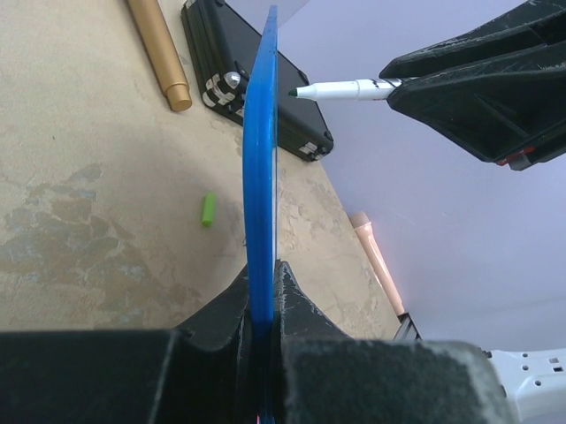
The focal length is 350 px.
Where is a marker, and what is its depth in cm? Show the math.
Position in the image: (360, 88)
Endpoints: (294, 89), (393, 89)
Apparent size = 393 - 294 = 99 px
Real size ≈ 4.8 cm
Depth = focal length · real size / apparent size = 350 · 4.8 / 99 = 17.0 cm
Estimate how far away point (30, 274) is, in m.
0.213
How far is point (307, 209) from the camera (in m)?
0.591
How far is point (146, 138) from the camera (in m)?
0.352
